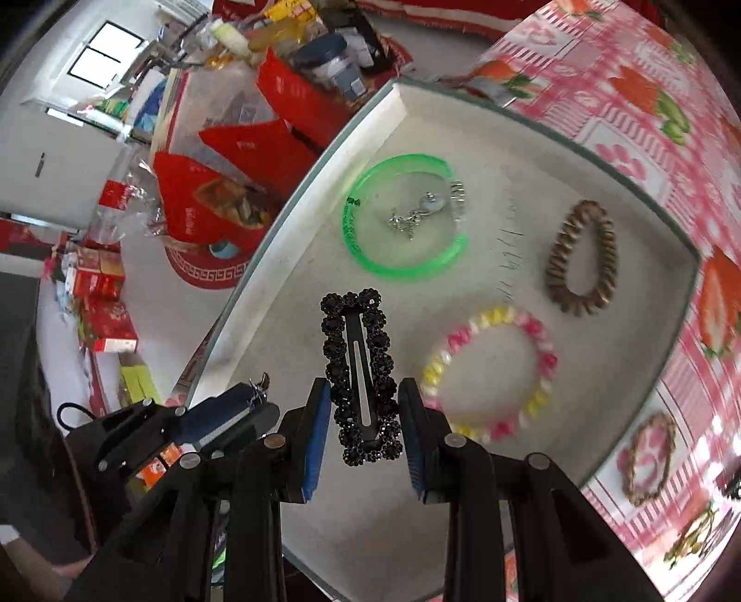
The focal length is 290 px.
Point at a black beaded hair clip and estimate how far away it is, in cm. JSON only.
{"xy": [371, 442], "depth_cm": 11.9}
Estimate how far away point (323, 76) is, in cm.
33.0
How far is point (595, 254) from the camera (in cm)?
10.7
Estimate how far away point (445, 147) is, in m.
0.146
